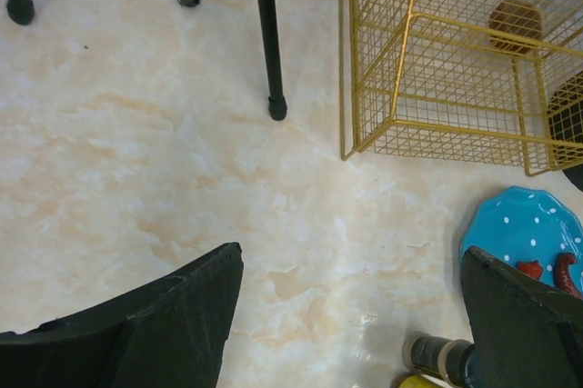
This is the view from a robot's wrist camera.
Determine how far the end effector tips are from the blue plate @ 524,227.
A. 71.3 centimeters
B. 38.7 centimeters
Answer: B
